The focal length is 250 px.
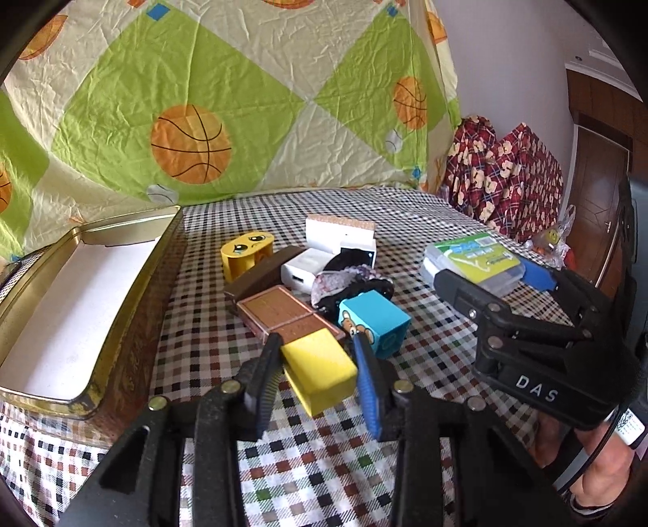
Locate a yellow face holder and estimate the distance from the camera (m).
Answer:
(247, 253), 0.214 m

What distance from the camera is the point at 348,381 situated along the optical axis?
0.096 m

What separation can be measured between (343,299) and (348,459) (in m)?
0.108

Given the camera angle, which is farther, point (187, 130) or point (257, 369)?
point (187, 130)

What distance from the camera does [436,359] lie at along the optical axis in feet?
0.517

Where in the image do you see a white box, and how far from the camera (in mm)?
(339, 235), 267 mm

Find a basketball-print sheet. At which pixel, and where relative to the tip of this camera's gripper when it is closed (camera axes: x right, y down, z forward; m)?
[226,101], offset (-0.163, -0.352, 0.214)

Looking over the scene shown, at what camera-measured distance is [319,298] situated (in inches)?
6.91

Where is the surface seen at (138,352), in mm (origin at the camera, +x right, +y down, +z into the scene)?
(-110, 46, 119)

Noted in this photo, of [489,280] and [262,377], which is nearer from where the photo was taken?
[262,377]

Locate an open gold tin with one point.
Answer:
[81, 283]

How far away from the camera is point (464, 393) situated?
0.131 m

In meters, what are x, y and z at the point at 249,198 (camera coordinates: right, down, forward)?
(-0.139, -0.163, 0.483)

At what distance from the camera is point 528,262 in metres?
0.140

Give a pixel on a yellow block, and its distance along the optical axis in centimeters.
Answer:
[320,371], 9.6 centimeters

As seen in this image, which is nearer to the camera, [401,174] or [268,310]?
[268,310]

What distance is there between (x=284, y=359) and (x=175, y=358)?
9.5 centimetres

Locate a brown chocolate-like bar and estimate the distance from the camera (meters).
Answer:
(283, 314), 0.168 meters

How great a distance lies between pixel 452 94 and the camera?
52.5cm

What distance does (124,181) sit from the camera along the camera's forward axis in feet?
1.089

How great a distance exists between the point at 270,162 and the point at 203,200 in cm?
15.5

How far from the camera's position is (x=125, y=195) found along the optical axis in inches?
13.89

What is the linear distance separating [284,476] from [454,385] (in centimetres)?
12.1
